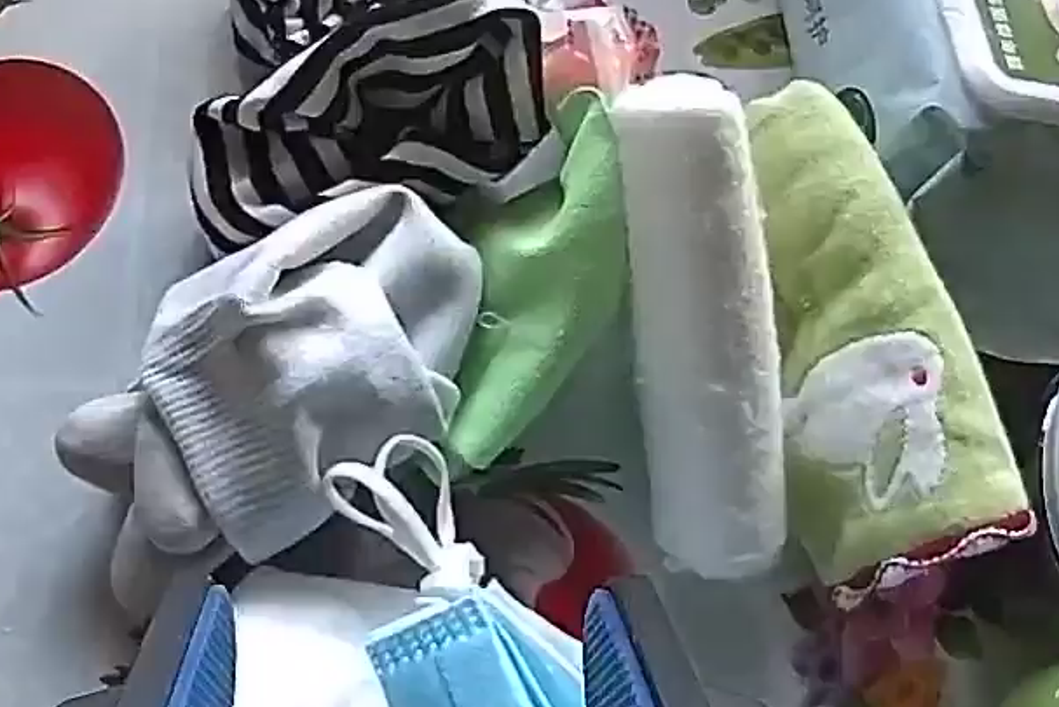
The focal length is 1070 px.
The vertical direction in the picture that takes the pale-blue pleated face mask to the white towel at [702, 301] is up.
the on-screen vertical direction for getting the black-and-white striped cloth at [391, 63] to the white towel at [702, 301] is down
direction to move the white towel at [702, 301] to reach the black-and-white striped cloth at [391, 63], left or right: left
